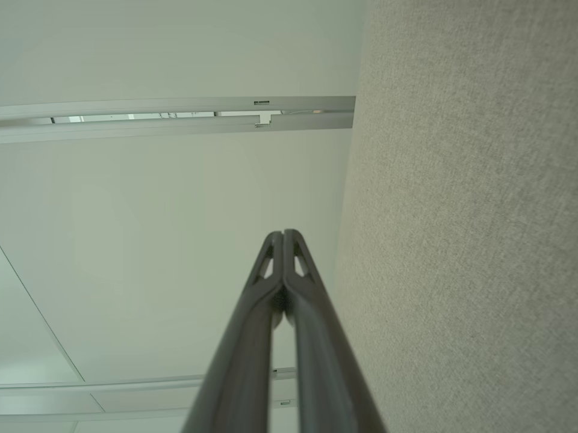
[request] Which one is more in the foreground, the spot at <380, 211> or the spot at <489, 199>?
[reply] The spot at <489, 199>
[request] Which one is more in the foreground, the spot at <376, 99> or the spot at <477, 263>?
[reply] The spot at <477, 263>
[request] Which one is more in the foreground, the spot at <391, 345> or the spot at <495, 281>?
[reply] The spot at <495, 281>
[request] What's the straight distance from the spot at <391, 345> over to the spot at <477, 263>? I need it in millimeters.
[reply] 158mm
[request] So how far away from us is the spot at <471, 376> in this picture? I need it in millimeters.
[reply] 192mm
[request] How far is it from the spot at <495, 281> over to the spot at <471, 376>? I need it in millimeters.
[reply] 70mm
